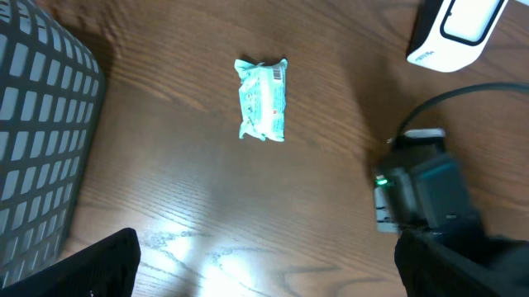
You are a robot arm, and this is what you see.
To aim the arm at the white barcode scanner at (x=456, y=21), jog it 0.268 m right and 0.067 m up.
Along where the gripper points, the separation between its tips and the white barcode scanner at (x=456, y=21) is 0.341 m.
The teal snack packet at (x=263, y=79) sits 0.317 m from the gripper's fingertips.
